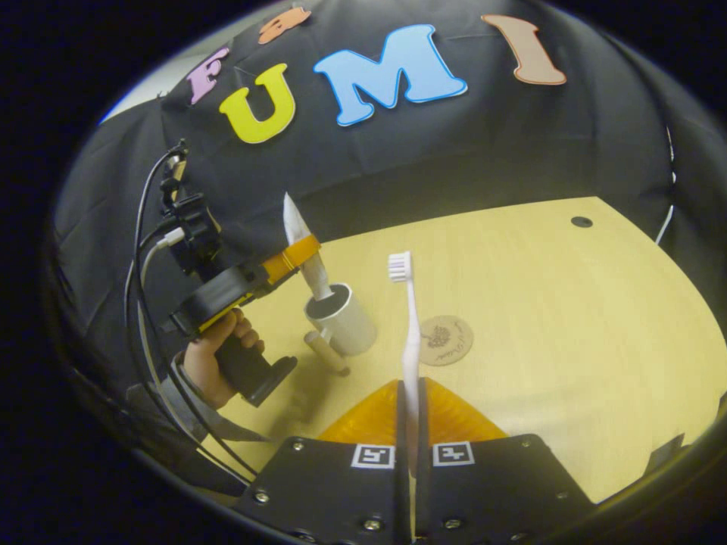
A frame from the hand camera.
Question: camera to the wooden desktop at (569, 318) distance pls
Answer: Roughly 23.9 cm.

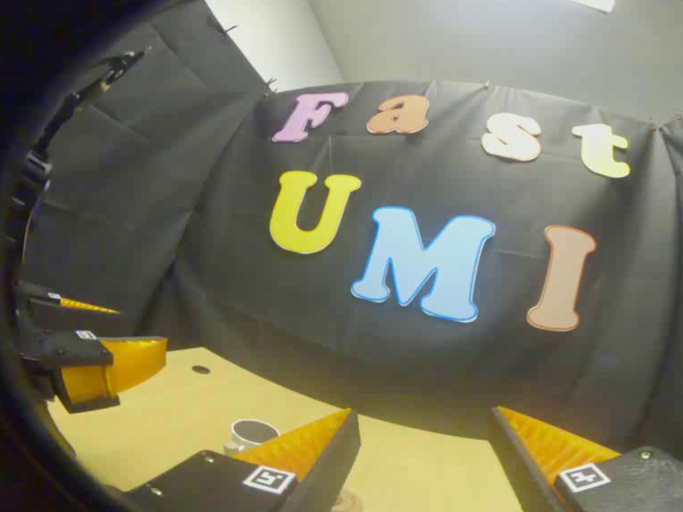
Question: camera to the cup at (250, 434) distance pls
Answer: Roughly 36.9 cm.

